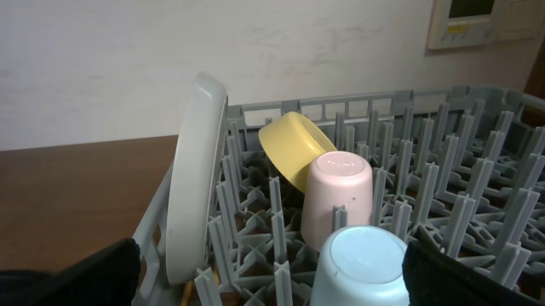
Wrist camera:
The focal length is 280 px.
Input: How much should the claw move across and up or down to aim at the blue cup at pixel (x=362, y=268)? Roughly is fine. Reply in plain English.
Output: Move 5 cm right and 6 cm down to align with the blue cup at pixel (x=362, y=268).
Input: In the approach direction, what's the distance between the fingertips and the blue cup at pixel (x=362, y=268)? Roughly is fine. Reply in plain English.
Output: Around 5 cm forward.
